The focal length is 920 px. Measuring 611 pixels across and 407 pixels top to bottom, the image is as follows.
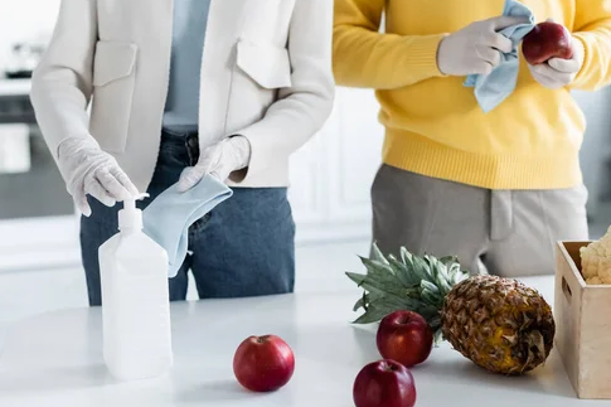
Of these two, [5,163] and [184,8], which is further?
[5,163]

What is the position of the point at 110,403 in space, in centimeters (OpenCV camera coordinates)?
(-22, 23, 104)

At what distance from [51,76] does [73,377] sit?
53cm

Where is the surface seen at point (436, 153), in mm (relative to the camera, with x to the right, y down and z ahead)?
(235, -90, 1638)

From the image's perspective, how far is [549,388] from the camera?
106cm

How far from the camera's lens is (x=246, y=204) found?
1.52 metres

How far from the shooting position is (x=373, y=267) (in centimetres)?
125

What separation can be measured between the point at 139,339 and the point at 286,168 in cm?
54

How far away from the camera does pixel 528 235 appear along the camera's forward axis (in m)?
1.63

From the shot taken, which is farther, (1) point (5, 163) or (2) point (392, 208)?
(1) point (5, 163)

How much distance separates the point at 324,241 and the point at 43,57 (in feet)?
9.00

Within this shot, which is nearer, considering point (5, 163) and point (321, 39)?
point (321, 39)

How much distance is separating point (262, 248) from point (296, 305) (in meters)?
0.19

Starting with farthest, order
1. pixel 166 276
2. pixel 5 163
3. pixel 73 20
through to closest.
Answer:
pixel 5 163
pixel 73 20
pixel 166 276

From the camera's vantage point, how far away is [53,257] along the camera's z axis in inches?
153

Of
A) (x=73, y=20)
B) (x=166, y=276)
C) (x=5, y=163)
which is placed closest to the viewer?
(x=166, y=276)

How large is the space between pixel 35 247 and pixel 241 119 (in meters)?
2.61

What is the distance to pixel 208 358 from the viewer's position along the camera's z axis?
3.85 ft

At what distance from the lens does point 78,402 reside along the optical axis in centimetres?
105

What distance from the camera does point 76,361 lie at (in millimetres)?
1179

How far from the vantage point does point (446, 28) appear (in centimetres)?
163

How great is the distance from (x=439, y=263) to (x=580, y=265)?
0.60 ft

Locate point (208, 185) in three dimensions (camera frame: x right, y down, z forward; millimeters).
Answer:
(-129, -23, 1219)
